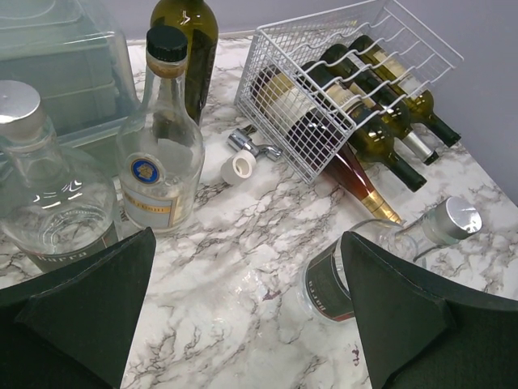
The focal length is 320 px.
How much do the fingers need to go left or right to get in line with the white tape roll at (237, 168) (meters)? left 0.028
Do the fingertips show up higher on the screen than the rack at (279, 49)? no
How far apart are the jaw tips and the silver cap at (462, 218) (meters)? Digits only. 0.184
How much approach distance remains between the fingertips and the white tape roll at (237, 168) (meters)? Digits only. 0.246
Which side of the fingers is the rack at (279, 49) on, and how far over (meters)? right 0.032
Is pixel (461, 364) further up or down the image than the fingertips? down
